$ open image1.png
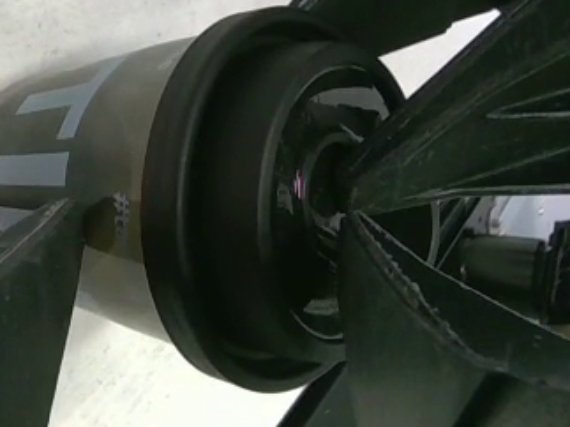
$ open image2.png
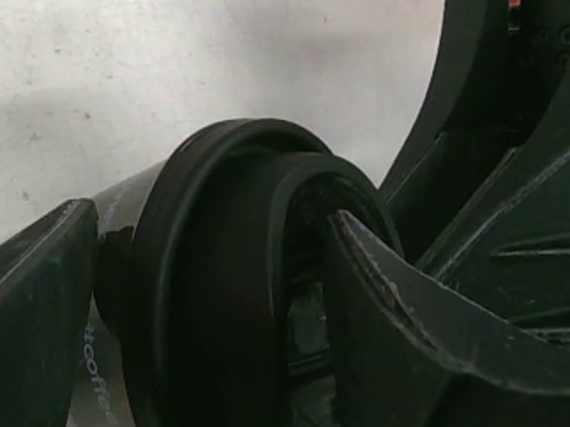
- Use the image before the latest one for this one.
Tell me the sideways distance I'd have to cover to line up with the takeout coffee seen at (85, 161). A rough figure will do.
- Roughly 3 cm to the left for the takeout coffee seen at (85, 161).
